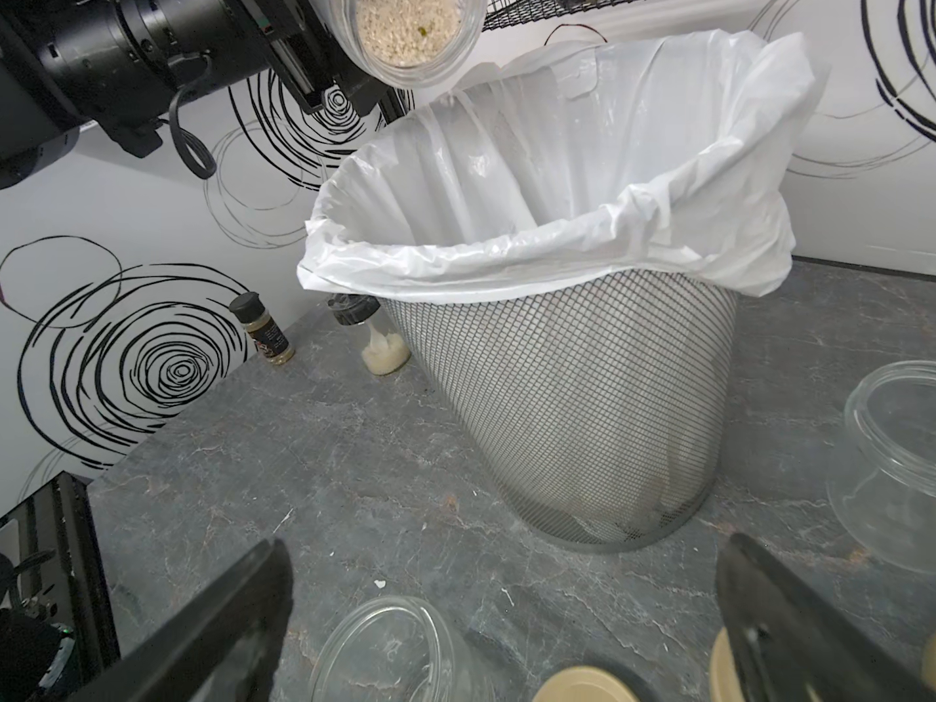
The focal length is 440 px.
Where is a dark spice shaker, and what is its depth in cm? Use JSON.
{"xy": [262, 329], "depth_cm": 63.8}
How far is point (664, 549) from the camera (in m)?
0.336
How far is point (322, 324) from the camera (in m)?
0.722
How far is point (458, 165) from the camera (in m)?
0.356
